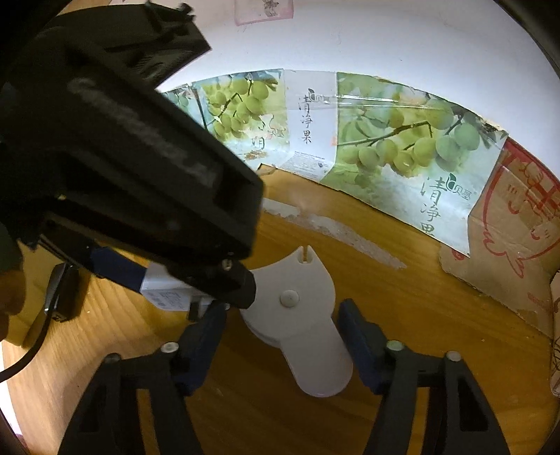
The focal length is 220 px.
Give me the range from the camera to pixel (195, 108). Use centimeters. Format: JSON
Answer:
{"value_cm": 28.2}
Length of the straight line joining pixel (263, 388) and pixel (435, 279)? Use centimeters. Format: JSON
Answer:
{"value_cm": 13.5}
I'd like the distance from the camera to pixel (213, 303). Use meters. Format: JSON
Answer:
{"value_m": 0.102}
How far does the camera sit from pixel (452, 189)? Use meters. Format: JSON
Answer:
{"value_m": 0.156}
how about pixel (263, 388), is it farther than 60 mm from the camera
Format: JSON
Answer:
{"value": true}
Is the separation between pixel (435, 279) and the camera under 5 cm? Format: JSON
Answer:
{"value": false}
